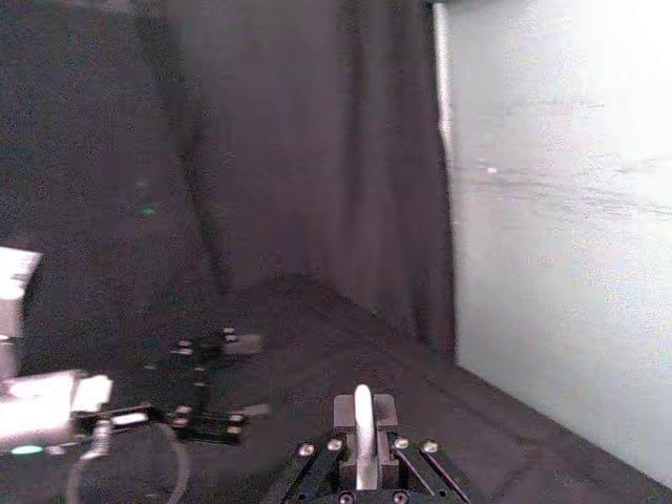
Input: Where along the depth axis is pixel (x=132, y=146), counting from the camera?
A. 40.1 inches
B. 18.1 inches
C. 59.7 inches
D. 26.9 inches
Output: D
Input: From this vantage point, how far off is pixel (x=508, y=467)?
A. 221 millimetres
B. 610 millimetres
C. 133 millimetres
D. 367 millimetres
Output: D
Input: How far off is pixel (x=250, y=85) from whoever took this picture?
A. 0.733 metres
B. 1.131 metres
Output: A
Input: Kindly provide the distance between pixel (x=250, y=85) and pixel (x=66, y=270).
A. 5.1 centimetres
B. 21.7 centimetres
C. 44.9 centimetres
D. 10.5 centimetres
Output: C
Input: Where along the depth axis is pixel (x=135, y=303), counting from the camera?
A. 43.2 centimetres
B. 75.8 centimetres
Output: B
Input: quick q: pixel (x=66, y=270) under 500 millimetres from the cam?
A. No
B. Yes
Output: A
